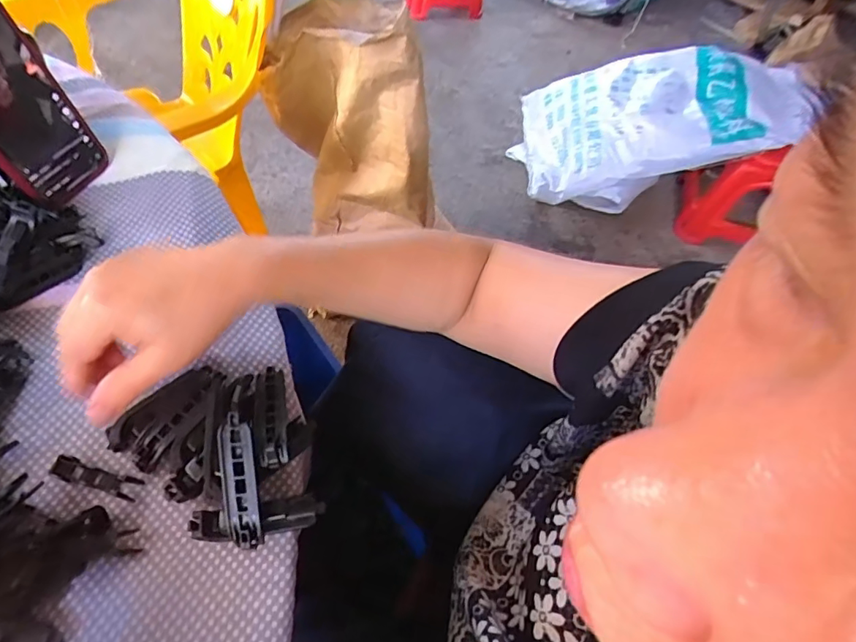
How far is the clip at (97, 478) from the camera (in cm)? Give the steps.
Endpoints: (55, 458), (143, 486)
Real size: about 5.6 cm
Size in pixels = sqrt((143 - 55)^2 + (486 - 458)^2) = 92 px
Focal length: about 500 px
Distance from the camera = focal length * real size / size in pixels = 500 * 5.6 / 92 = 30.4 cm
